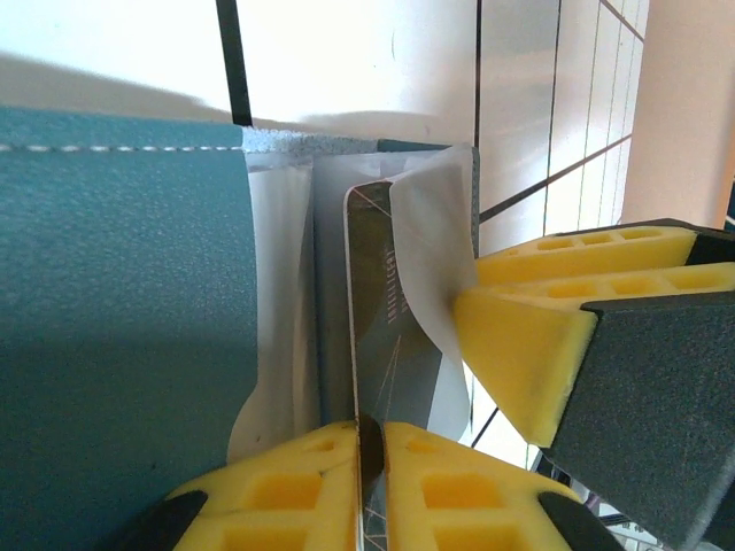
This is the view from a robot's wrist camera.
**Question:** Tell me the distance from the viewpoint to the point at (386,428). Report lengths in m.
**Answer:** 0.086m

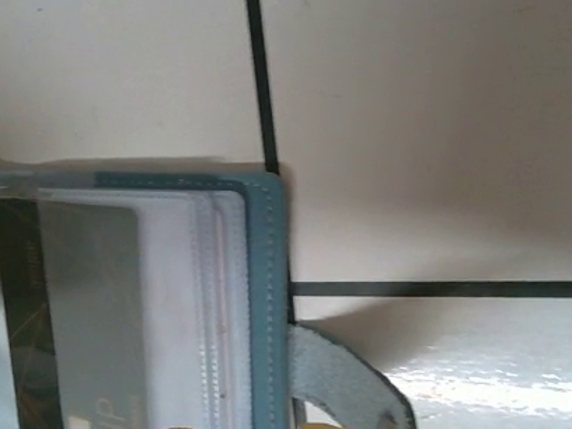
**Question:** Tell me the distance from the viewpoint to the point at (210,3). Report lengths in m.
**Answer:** 0.140m

